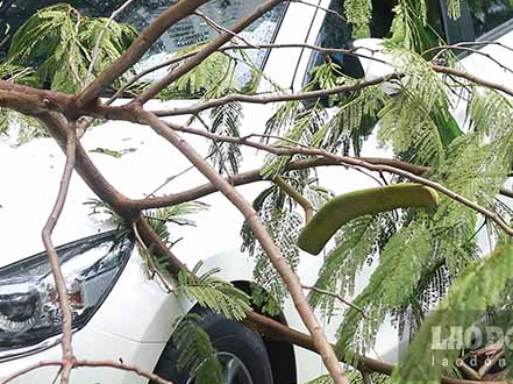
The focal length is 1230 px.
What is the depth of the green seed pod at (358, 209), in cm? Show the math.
Opposite edges: (296, 245), (434, 190)
True size ≈ 26.0 cm
Size in the image = √((434 - 296)² + (245 - 190)²) = 149 px
Depth = focal length · true size / size in the image = 1230 · 26.0 / 149 = 214.6 cm
